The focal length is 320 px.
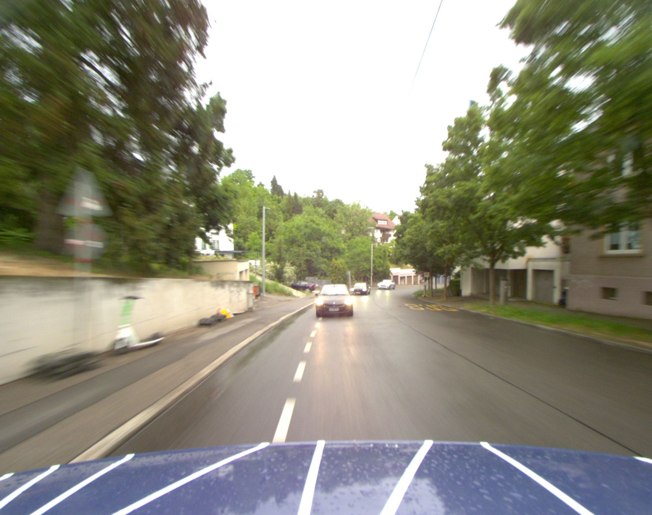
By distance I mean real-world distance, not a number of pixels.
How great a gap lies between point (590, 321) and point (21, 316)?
1561cm

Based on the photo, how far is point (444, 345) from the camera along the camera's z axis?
25.6ft

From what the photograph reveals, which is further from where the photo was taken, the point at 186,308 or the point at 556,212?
the point at 556,212

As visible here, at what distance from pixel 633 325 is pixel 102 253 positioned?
22.6 meters

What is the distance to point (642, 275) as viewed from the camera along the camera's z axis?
12.2m

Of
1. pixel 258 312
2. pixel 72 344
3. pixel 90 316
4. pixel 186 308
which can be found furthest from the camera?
pixel 258 312

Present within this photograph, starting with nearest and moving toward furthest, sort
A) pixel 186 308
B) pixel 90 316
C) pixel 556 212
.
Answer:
pixel 90 316
pixel 186 308
pixel 556 212

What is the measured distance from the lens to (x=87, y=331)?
5.74 m

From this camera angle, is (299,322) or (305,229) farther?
(305,229)

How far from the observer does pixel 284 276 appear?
36438mm

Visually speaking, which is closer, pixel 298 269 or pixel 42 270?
pixel 42 270

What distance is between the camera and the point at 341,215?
79.4 m

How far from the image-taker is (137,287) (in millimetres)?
7307

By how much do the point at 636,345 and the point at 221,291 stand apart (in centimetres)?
1289

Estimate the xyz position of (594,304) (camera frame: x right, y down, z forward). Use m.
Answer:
(11.94, 2.12, 14.27)

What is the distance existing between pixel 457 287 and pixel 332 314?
76.3 feet

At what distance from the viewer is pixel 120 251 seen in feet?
25.7

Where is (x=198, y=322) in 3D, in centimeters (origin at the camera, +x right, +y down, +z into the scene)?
(-427, 217, 1039)

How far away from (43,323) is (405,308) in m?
17.0

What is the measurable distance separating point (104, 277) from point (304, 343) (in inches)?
224

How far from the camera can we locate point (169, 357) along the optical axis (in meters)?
6.51

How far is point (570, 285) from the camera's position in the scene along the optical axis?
15.6 metres

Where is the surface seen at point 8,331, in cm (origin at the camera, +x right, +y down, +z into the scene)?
(-443, 104, 430)
